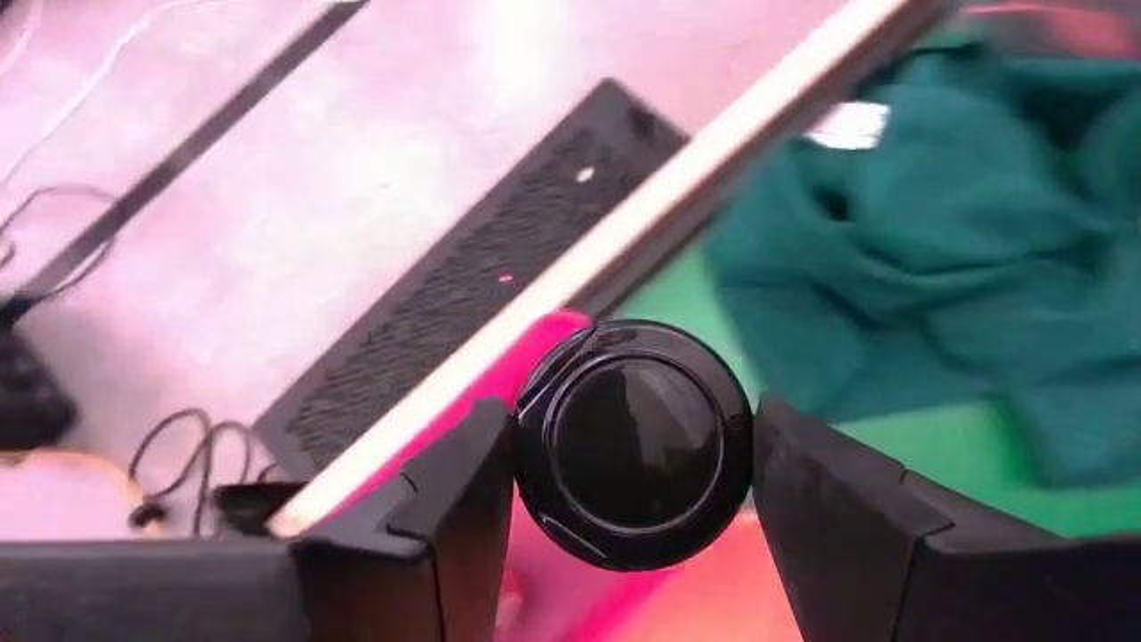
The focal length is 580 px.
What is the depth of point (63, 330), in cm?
137.5
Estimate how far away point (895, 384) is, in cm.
30.4
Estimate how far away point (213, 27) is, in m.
1.490
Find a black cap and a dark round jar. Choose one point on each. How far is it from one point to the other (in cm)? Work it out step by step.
Black cap: pixel (533, 453), depth ≈ 10.0 cm
Dark round jar: pixel (635, 437), depth ≈ 9.8 cm
Difference across the image ≈ 1.8 cm
Depth difference = 10.0 - 9.8 = 0.2 cm
Total distance = sqrt(difference across the image^2 + depth difference^2) = sqrt(1.8^2 + 0.2^2) = 1.8 cm
